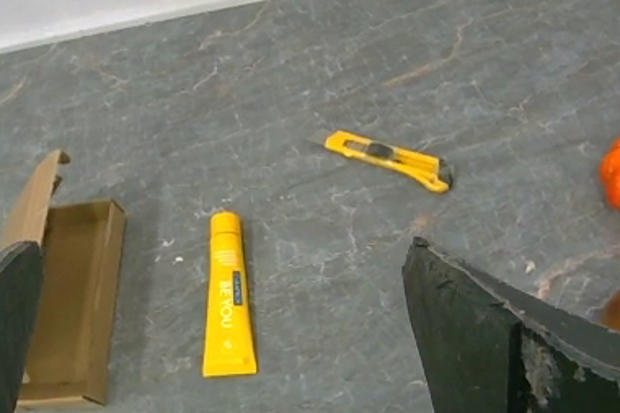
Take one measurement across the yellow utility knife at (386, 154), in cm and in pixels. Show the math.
Actual span ~ 13.0 cm
Endpoints: (330, 132), (453, 181)
Span in the image = sqrt((453 - 330)**2 + (181 - 132)**2) = 132 px
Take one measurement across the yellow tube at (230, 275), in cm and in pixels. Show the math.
Actual span ~ 14.8 cm
Endpoints: (230, 213), (230, 374)
Span in the image = 374 - 213 = 161 px
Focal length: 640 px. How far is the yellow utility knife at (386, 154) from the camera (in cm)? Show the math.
Distance from the camera = focal length * actual span / span in the image = 640 * 13.0 / 132 = 63.0 cm
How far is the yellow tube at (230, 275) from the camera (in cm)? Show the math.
Distance from the camera = focal length * actual span / span in the image = 640 * 14.8 / 161 = 58.8 cm
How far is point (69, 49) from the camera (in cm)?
86.5
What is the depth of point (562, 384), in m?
0.081
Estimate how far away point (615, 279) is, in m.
0.492
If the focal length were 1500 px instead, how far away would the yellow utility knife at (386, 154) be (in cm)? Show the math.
Distance from the camera = focal length * actual span / span in the image = 1500 * 13.0 / 132 = 147.7 cm
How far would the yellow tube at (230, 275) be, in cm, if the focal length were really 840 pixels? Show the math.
Distance from the camera = focal length * actual span / span in the image = 840 * 14.8 / 161 = 77.2 cm
